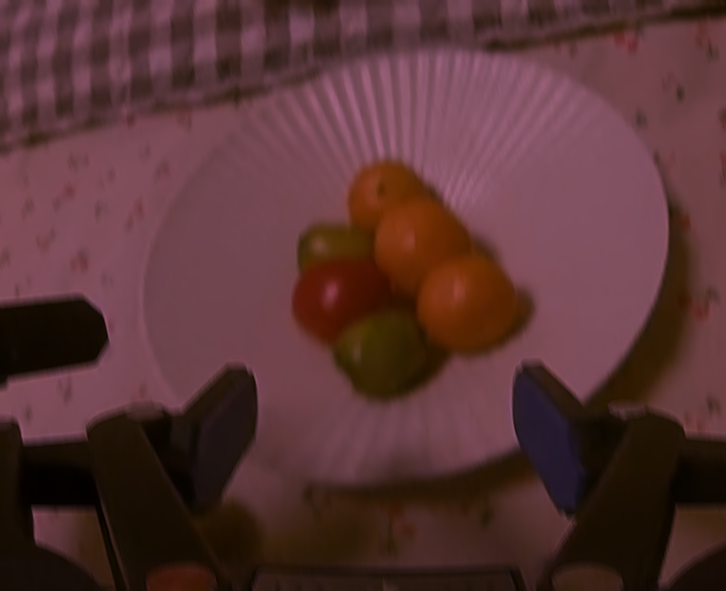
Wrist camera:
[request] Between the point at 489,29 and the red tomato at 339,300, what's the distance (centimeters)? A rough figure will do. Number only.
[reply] 19
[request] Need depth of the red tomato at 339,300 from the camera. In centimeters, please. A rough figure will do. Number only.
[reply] 26
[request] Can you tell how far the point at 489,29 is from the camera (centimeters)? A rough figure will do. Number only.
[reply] 35
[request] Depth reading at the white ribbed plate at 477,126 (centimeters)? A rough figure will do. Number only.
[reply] 31
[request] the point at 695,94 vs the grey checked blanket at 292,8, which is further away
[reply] grey checked blanket at 292,8
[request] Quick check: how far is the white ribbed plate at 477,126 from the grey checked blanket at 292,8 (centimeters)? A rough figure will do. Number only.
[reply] 15
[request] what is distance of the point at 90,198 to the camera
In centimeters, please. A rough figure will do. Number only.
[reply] 39
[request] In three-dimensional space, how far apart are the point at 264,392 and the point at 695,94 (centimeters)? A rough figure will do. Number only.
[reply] 25
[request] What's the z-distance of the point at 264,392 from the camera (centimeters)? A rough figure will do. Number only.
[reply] 25
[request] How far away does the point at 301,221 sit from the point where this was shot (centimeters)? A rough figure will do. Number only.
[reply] 31
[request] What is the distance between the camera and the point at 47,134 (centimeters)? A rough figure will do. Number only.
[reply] 43
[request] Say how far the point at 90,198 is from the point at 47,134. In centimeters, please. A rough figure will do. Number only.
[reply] 8
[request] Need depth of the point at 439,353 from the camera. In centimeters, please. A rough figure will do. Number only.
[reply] 26
